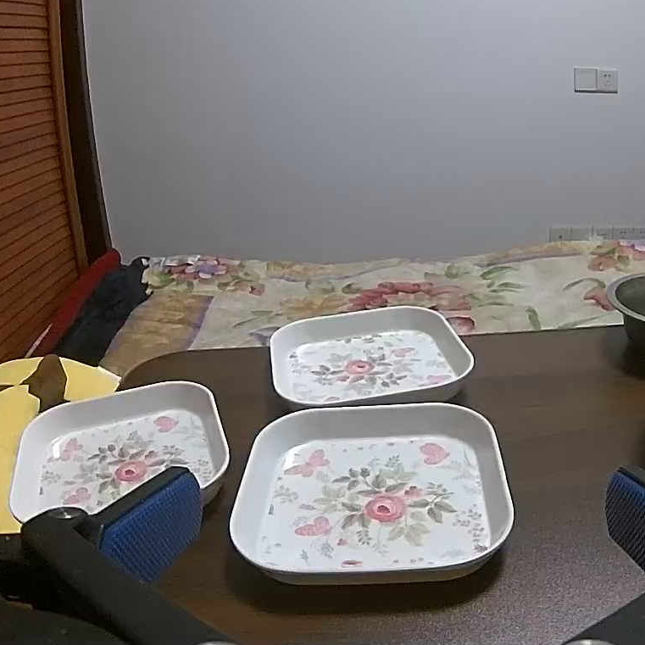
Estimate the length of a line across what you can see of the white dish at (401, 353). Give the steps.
Actual size: about 16.3 cm
Opposite edges: (271, 361), (468, 350)
Apparent size = sqrt((468 - 271)^2 + (361 - 350)^2) = 197 px
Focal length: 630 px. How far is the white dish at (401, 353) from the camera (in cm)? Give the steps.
Distance = focal length * actual size / apparent size = 630 * 16.3 / 197 = 52.1 cm
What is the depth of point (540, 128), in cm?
223.1
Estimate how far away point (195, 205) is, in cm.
230.8
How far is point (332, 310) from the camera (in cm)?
134.5
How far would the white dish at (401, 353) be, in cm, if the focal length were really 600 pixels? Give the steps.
Distance = focal length * actual size / apparent size = 600 * 16.3 / 197 = 49.6 cm
